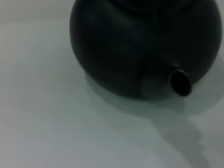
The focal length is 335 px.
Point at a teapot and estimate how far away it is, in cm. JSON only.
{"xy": [145, 34], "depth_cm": 25.1}
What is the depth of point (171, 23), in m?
0.252
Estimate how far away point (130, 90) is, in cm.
27.6
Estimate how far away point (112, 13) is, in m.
0.261
